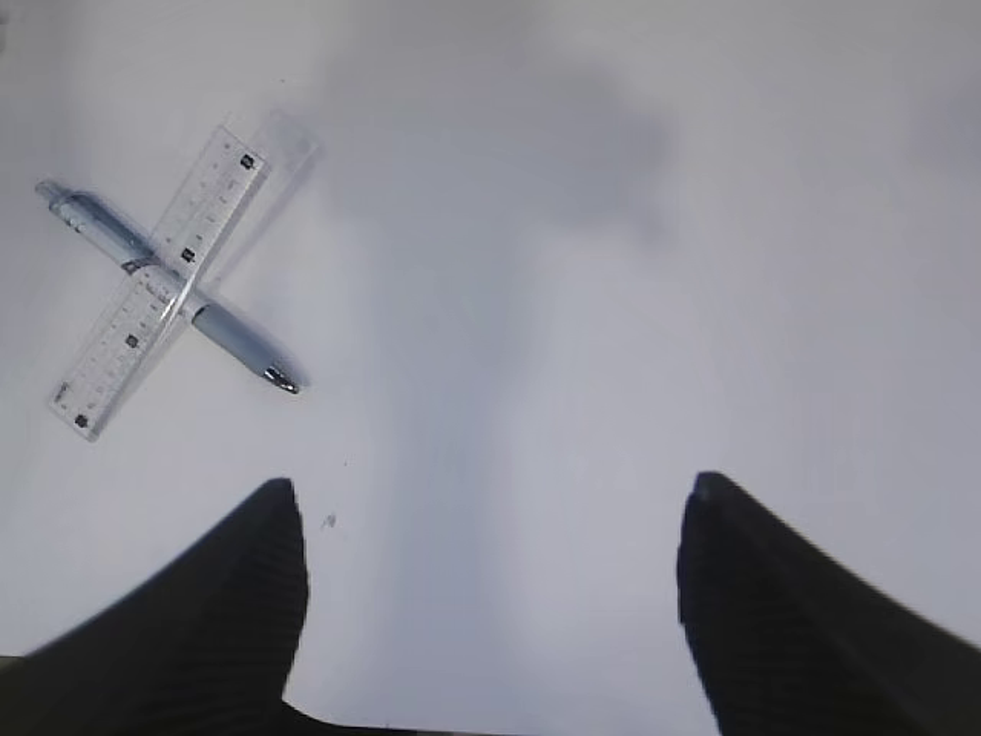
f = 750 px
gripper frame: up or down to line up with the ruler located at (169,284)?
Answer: down
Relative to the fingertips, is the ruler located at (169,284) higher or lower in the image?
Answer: higher
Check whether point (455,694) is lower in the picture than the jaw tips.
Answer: yes
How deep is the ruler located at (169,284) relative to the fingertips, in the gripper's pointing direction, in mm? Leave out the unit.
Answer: 217
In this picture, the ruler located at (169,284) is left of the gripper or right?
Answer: left
